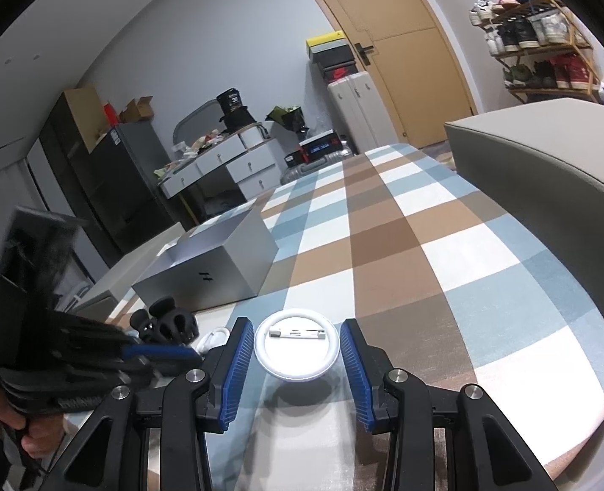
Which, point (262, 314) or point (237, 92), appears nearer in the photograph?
point (262, 314)

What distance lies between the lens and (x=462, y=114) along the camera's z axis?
5.821ft

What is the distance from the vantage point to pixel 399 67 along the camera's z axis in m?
1.683

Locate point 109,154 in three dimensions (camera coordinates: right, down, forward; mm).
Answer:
(-1678, -820, 1731)

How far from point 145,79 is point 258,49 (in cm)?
117.6

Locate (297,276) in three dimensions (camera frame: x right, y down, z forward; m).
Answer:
(-0.005, 0.031, 0.260)

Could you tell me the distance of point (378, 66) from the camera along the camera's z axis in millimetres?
1707

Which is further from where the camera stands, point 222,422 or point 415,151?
point 415,151

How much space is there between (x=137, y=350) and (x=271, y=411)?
104 mm

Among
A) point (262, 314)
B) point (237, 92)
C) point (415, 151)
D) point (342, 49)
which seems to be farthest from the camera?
point (237, 92)

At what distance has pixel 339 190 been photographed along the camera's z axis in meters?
0.444

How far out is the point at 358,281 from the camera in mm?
209

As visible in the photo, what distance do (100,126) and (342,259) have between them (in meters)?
2.909

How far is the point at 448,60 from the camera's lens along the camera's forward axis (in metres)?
1.551

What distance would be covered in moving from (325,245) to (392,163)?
0.871 feet

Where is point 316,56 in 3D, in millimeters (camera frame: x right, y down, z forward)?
(100, -1275, 1423)

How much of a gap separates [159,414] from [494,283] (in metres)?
0.189

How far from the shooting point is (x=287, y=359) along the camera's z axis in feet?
0.376

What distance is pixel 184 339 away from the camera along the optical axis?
230 millimetres

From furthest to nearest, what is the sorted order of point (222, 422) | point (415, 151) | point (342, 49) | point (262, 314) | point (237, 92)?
1. point (237, 92)
2. point (342, 49)
3. point (415, 151)
4. point (262, 314)
5. point (222, 422)

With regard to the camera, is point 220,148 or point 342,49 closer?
point 342,49

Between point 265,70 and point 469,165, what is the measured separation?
6.824 ft

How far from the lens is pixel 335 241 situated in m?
0.288
